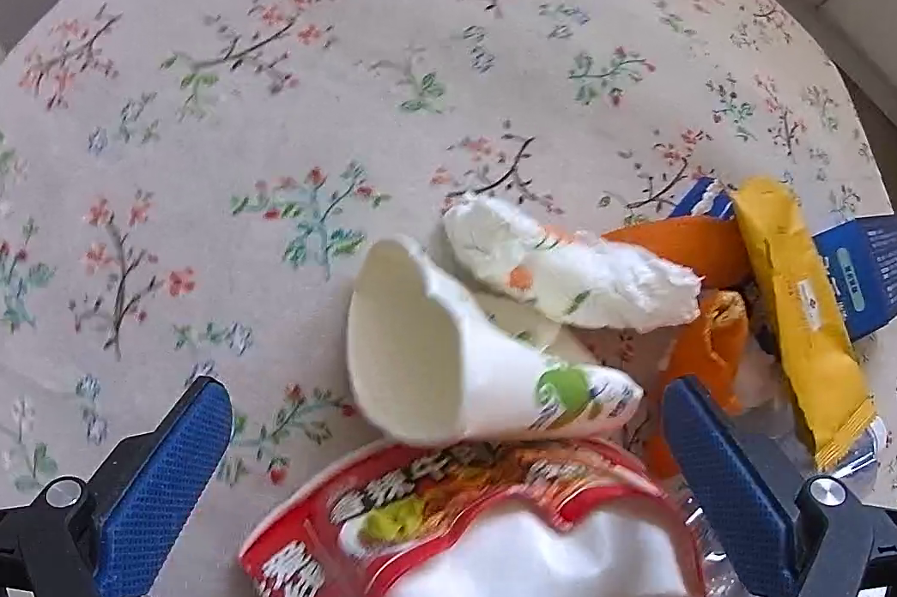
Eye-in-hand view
Is it true that the crushed red noodle cup is closer to the camera than the crumpled tissue?

yes

If pixels are streamed from the bottom row upward, does the crumpled tissue arrive before the crushed red noodle cup?

no

If a grayscale depth render shows close things white and distant things black, which would be blacker, the crumpled tissue or the crushed red noodle cup?

the crumpled tissue

If the picture were flipped upside down, would the crushed red noodle cup be below the crumpled tissue?

no

